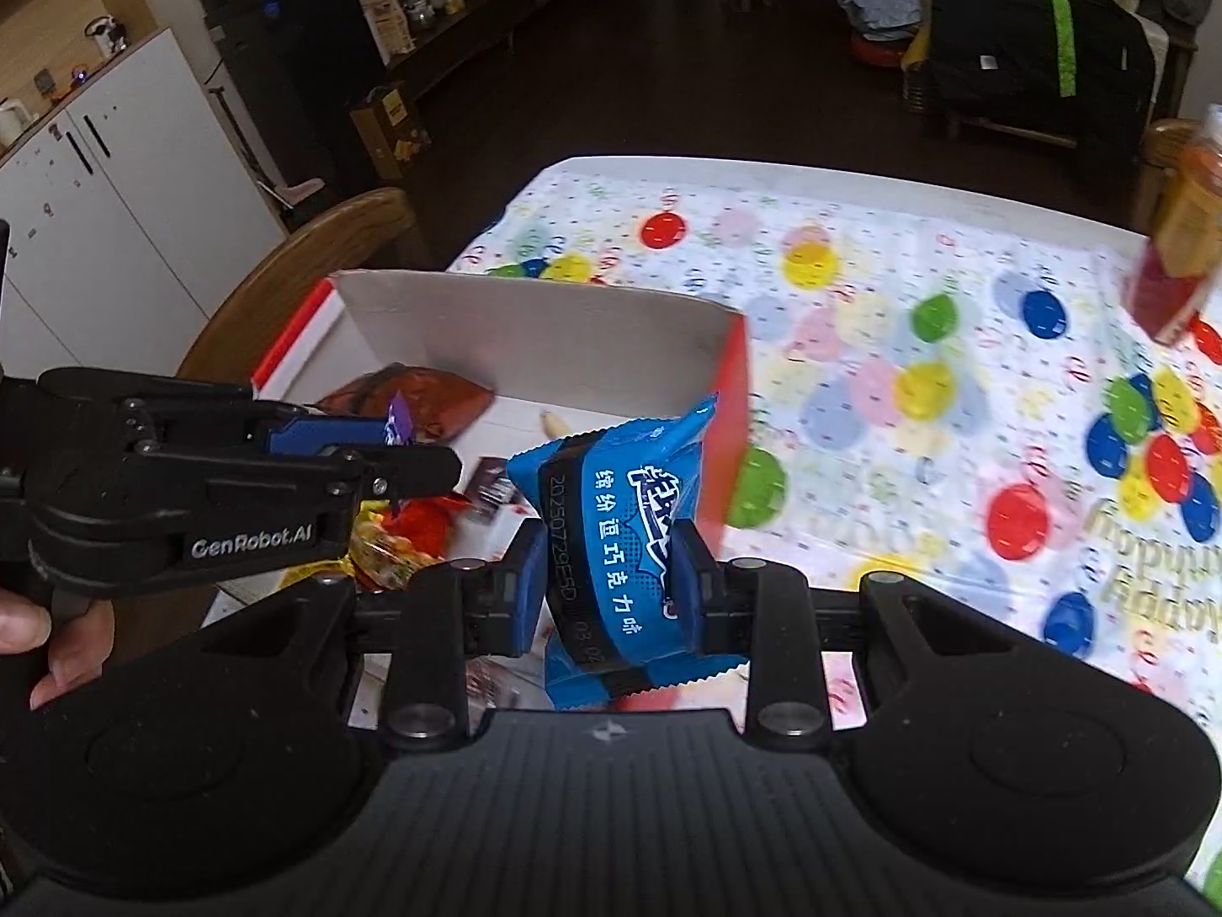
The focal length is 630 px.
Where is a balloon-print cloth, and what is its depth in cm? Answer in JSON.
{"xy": [909, 370], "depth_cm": 38.4}
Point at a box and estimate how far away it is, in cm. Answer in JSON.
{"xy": [528, 335], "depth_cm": 37.8}
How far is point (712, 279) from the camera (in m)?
0.473
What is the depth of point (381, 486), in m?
0.180
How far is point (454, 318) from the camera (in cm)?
39.2
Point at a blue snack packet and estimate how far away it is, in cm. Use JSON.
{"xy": [622, 522], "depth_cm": 13.9}
